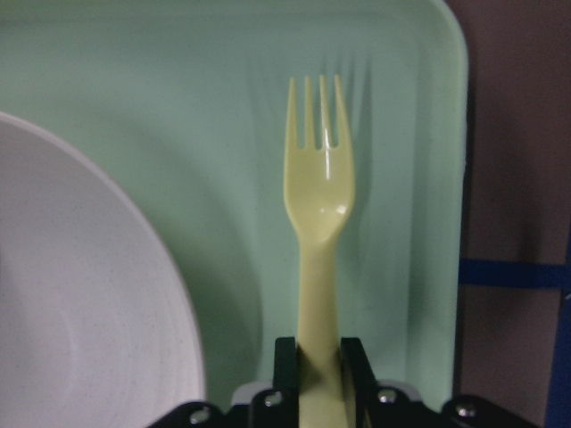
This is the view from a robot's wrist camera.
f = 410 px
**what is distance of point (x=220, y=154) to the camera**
It's roughly 16.4cm from the lens.

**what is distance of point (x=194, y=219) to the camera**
It's roughly 16.7cm from the lens.

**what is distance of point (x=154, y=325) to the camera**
It's roughly 16.4cm from the lens.

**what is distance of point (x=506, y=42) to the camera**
It's roughly 15.1cm from the lens.

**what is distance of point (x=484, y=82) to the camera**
It's roughly 15.2cm from the lens.

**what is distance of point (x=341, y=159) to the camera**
It's roughly 15.6cm from the lens.

